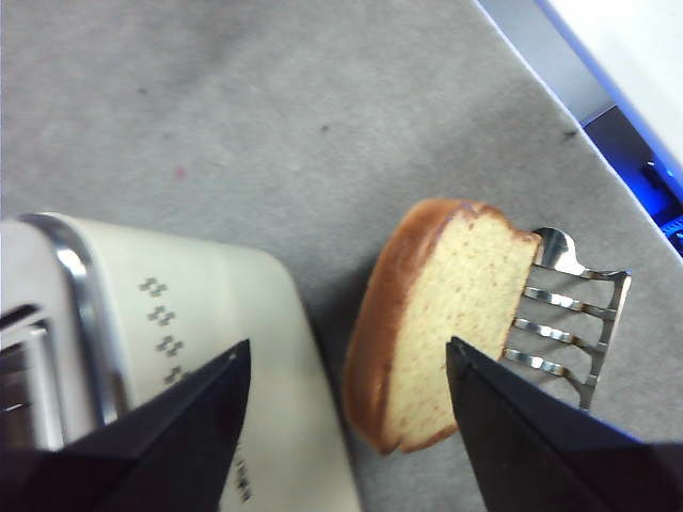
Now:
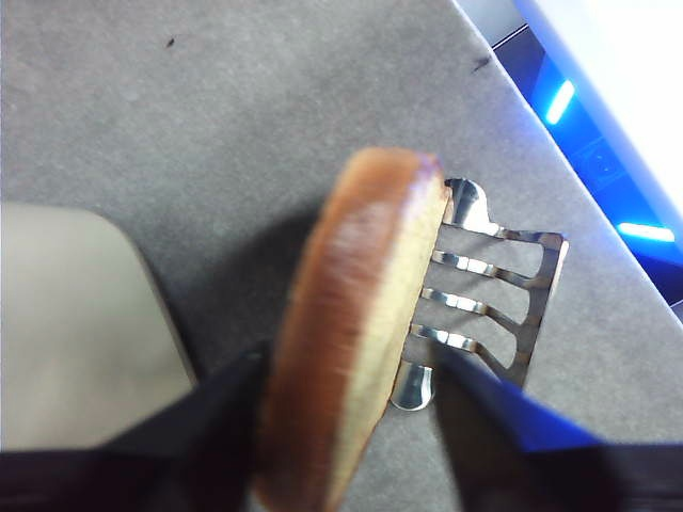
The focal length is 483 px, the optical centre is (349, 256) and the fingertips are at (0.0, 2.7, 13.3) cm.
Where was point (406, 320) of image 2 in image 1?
[488, 336]
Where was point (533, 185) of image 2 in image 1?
[616, 233]
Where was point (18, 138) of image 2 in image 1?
[213, 198]
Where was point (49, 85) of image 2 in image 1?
[237, 161]
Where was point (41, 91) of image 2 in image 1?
[231, 164]
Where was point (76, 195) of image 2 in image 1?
[249, 239]
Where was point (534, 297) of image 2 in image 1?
[605, 325]
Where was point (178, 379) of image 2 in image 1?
[318, 380]
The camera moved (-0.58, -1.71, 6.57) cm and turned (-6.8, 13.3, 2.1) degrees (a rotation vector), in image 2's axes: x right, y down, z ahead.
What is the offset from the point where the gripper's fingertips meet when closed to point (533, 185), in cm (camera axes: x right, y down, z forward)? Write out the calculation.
Match in image 1: (616, 233)
Lens distortion: small
Corrected for the turn = (616, 233) rotated by (6.8, -13.3, -2.1) degrees = (485, 172)
Parallax in x = 485 - 533 = -48 px
Pixels from centre = 485 - 349 = 136 px
Depth = (focal length * move right - pixels from centre * move ahead) / parallax = (483 * (-0.58) - 136 * 6.57) / (-48) = (-280.14 - 893.52) / (-48) = -1173.66 / (-48) = 24.5 cm
Right of the camera = (x - centre x) * depth / focal length = (533 - 349) * 24.5 / 483 = 9.3 cm
Down from the camera = (y - centre y) * depth / focal length = (185 - 256) * 24.5 / 483 = -3.6 cm
Offset = (right, down, depth) - fingertips = (9.3, -3.6, 24.5) - (0.0, 2.7, 13.3) = (9.3, -6.3, 11.2) cm
If I closed now, would that point be between the fingertips? no
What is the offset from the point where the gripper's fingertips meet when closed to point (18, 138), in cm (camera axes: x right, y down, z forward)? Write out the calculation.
Match in image 1: (213, 198)
Lens distortion: small
Corrected for the turn = (213, 198) rotated by (6.8, -13.3, -2.1) degrees = (72, 137)
Parallax in x = 72 - 18 = 54 px
Pixels from centre = 72 - 349 = -277 px
Depth = (focal length * move right - pixels from centre * move ahead) / parallax = (483 * (-0.58) - (-277) * 6.57) / 54 = (-280.14 - (-1819.89)) / 54 = 1539.75 / 54 = 28.5 cm
Right of the camera = (x - centre x) * depth / focal length = (18 - 349) * 28.5 / 483 = -19.5 cm
Down from the camera = (y - centre y) * depth / focal length = (138 - 256) * 28.5 / 483 = -7.0 cm
Offset = (right, down, depth) - fingertips = (-19.5, -7.0, 28.5) - (0.0, 2.7, 13.3) = (-19.5, -9.7, 15.2) cm
If I closed now, would that point be between the fingertips? no
